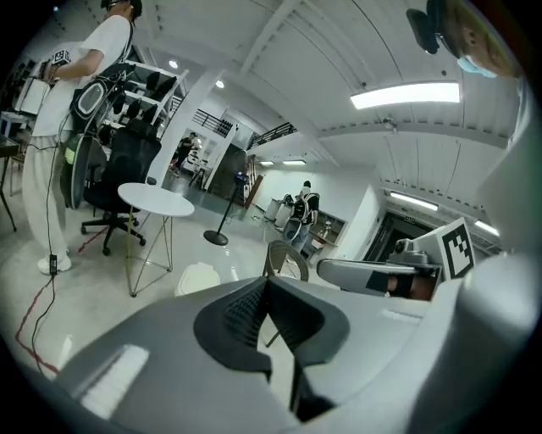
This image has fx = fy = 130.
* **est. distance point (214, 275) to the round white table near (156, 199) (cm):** 57
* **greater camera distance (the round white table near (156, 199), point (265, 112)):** point (265, 112)
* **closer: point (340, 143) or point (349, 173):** point (340, 143)
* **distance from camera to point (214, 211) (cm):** 233
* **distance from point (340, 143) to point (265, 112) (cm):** 620
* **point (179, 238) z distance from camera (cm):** 144
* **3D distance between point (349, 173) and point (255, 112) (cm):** 665
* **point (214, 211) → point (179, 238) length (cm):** 97
